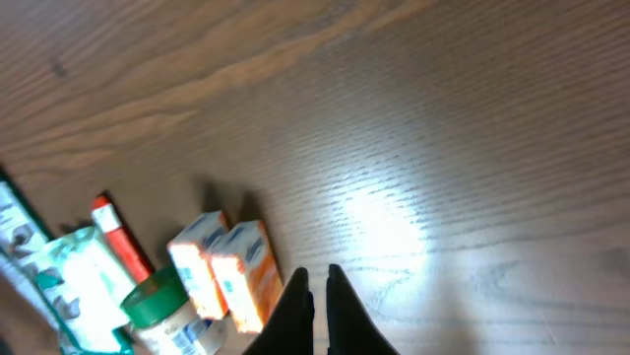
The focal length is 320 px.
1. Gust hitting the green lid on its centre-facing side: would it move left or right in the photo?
left
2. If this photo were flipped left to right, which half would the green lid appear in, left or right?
right
